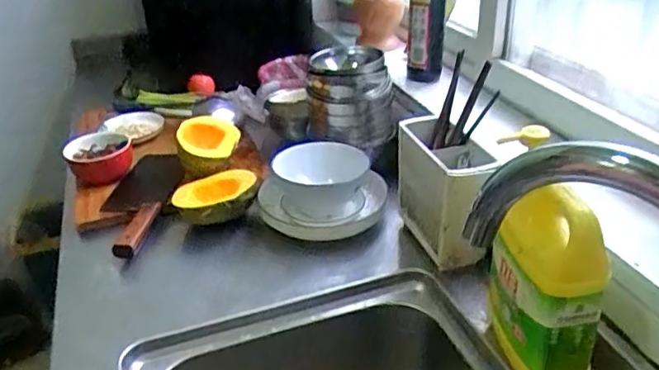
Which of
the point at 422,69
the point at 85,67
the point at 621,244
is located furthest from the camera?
the point at 85,67

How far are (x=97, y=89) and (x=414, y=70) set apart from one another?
1.047 meters

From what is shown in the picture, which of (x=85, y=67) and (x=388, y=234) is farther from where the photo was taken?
(x=85, y=67)

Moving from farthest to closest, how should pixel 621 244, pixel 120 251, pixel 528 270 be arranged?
pixel 120 251
pixel 621 244
pixel 528 270

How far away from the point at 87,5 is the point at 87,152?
2.462ft

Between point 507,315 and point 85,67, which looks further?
point 85,67

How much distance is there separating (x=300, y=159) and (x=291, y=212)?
0.155 m

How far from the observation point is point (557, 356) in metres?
0.592

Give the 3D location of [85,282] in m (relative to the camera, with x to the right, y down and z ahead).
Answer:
(-0.371, 0.149, 0.885)

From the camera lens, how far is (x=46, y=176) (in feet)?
5.884

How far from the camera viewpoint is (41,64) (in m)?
1.703

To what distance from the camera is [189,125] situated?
1.038 meters

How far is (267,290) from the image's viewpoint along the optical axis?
2.715 feet

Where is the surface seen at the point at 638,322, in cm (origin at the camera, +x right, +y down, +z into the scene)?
(30.8, 13.7, 58.0)

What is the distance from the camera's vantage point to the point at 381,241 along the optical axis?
0.908 m

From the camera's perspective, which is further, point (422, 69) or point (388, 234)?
point (422, 69)

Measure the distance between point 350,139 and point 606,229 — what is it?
17.48 inches

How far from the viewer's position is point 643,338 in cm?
58.5

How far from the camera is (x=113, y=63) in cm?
166.5

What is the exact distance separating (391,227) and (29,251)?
1345mm

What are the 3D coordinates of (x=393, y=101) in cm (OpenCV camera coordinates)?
(11.6, -15.0, 105.2)

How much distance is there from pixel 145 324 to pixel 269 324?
20.1 centimetres

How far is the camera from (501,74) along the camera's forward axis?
0.813m
